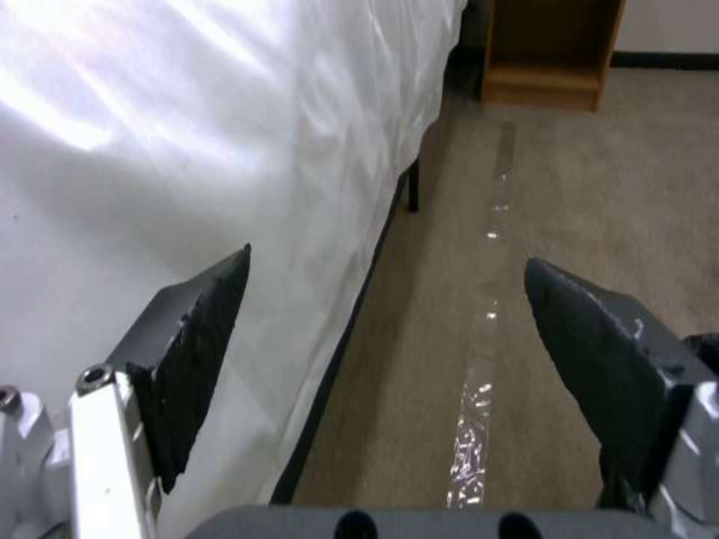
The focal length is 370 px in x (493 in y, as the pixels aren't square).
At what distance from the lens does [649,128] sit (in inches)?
46.65

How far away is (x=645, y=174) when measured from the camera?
1.023 meters

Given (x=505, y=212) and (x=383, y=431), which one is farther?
(x=505, y=212)

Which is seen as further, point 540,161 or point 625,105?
point 625,105

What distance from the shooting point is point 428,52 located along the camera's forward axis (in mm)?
440

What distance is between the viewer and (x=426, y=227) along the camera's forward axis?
0.947m

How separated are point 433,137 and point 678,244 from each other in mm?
700

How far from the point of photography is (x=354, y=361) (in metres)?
0.709

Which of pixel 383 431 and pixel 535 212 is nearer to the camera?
pixel 383 431

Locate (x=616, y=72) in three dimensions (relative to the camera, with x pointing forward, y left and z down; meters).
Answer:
(1.494, -1.066, -0.605)

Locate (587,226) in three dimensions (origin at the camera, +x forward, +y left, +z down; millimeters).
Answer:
(903, -572, -79)

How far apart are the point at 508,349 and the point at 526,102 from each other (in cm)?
96.0

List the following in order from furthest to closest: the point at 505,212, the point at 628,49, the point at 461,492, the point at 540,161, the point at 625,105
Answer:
the point at 628,49, the point at 625,105, the point at 540,161, the point at 505,212, the point at 461,492

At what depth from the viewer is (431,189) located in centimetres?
106.0

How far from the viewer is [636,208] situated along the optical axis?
0.935m

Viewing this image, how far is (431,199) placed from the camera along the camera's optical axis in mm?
1022

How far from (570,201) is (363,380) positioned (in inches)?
27.13

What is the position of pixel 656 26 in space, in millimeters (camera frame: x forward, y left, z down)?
(1430, -1179, -715)

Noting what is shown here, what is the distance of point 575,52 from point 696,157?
56.3 centimetres

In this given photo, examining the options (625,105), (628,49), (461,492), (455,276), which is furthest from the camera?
(628,49)

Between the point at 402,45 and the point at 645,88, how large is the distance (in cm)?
150.2

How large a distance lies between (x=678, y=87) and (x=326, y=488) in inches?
65.52

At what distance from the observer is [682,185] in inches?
38.60
